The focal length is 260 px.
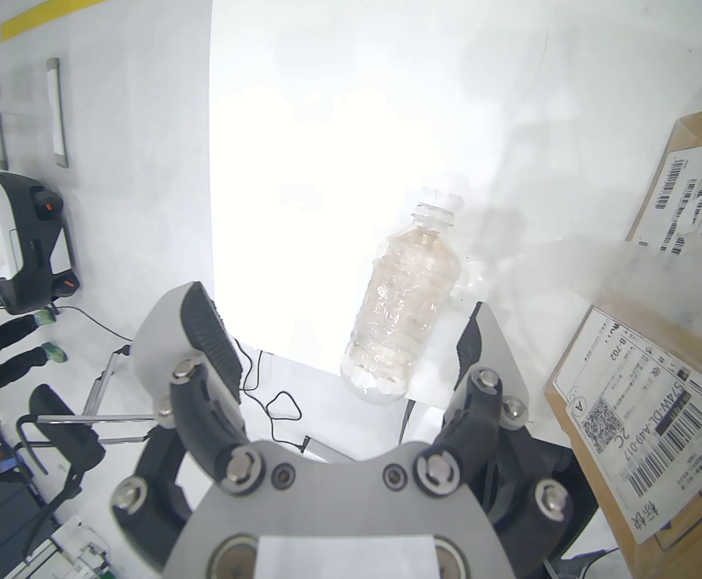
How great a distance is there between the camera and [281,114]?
23.2 cm

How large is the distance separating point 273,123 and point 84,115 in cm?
152.6

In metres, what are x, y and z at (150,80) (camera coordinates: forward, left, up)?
(0.930, 0.733, 0.810)

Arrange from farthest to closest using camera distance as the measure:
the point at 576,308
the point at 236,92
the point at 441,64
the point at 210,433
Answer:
1. the point at 236,92
2. the point at 576,308
3. the point at 441,64
4. the point at 210,433

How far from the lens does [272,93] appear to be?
0.748 feet

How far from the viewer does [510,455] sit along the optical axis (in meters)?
0.076

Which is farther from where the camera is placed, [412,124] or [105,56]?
[105,56]

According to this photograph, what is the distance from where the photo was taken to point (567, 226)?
19.4 centimetres

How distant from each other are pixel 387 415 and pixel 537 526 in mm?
1099

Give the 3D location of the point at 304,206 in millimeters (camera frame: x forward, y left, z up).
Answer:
(254, 36, 83)

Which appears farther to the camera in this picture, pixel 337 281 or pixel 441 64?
pixel 337 281

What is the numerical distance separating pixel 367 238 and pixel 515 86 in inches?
6.18

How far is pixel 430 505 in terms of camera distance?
0.054 meters

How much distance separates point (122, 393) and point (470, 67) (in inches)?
88.27

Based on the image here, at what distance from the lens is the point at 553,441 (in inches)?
9.89

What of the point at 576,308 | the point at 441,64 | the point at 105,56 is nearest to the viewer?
the point at 441,64

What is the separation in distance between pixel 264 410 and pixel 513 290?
128.9 centimetres

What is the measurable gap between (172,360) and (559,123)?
0.273m

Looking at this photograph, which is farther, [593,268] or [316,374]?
[316,374]

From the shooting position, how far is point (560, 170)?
0.184 meters

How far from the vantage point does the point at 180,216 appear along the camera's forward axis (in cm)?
108.4

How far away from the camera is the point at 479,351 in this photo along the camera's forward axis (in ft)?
0.329

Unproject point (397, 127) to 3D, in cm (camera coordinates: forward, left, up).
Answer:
(20.8, -4.6, 13.3)
